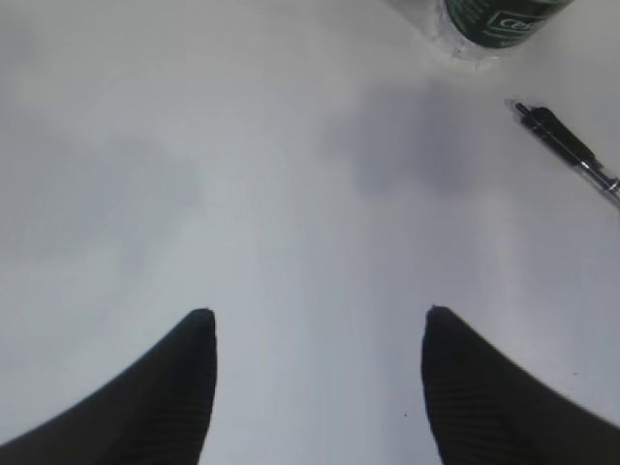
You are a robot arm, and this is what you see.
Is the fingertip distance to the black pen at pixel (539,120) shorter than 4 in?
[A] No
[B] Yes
A
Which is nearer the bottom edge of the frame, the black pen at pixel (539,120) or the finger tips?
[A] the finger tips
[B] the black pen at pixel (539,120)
A
